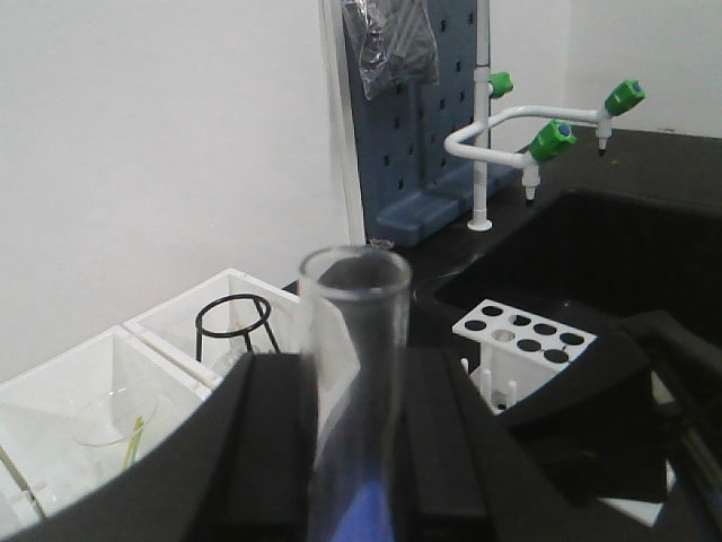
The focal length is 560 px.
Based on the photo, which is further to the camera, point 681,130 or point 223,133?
point 681,130

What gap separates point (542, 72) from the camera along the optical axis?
136.2 cm

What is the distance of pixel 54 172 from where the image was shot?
59.3 centimetres

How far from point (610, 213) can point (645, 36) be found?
56.8 centimetres

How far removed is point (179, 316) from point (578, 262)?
2.423ft

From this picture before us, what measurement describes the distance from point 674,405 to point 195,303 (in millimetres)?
566

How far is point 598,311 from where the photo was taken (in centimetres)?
101.6

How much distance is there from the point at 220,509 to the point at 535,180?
29.29 inches

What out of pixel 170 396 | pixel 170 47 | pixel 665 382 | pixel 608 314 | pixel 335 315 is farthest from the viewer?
pixel 608 314

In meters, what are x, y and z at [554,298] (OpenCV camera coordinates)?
(0.387, 0.096, 1.067)

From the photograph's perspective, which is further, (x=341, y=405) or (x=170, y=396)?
(x=170, y=396)

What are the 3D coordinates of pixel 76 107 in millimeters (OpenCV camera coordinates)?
(-295, -150, 594)

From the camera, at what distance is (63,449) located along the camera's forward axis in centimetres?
55.2

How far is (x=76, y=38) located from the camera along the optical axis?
57.8 cm

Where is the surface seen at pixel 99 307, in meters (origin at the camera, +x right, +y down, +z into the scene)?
(-0.302, 0.071, 0.665)

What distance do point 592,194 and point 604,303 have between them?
0.198 meters

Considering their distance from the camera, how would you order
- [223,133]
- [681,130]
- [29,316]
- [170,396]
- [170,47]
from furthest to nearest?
[681,130], [223,133], [170,47], [29,316], [170,396]

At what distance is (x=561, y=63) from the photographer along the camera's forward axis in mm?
1422

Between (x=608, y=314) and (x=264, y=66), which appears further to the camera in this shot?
(x=608, y=314)

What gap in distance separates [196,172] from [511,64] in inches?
32.66

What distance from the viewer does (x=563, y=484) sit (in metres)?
0.197

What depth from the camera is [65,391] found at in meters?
0.585

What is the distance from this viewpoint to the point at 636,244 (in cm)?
96.1
